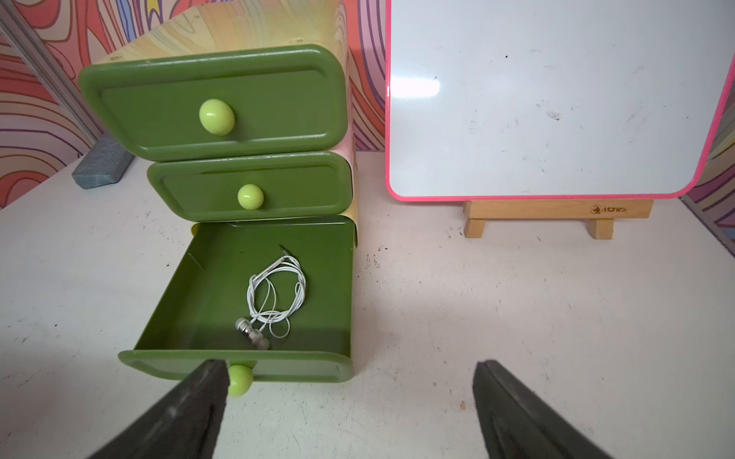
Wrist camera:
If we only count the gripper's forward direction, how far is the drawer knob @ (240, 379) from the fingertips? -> I'd say 8.0 cm.
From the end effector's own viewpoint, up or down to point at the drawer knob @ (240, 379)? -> It's down.
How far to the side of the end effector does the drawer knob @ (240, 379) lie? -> Something like 9.9 cm left.
